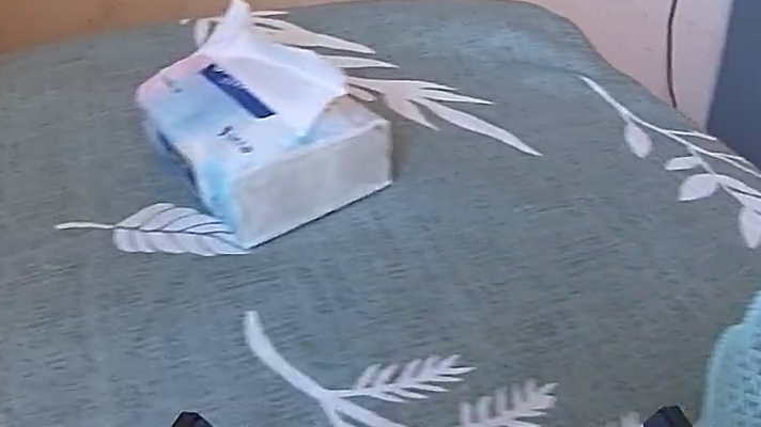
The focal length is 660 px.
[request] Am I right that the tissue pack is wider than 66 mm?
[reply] Yep.
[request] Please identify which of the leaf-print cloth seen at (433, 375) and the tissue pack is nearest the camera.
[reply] The leaf-print cloth.
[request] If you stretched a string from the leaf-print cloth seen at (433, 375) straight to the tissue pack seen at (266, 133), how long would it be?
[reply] 137 mm.
